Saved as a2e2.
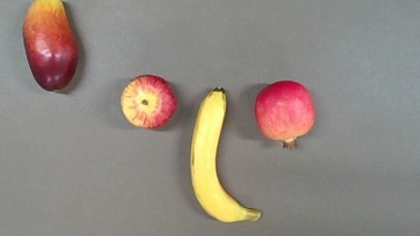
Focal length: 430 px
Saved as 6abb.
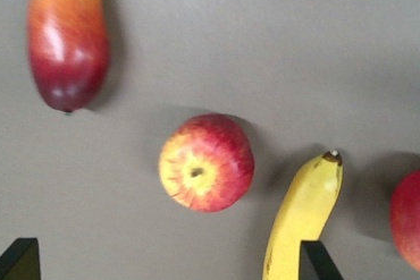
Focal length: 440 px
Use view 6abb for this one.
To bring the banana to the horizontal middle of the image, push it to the left.
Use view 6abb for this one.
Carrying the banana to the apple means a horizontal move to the left in the frame.
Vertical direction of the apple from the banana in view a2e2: up
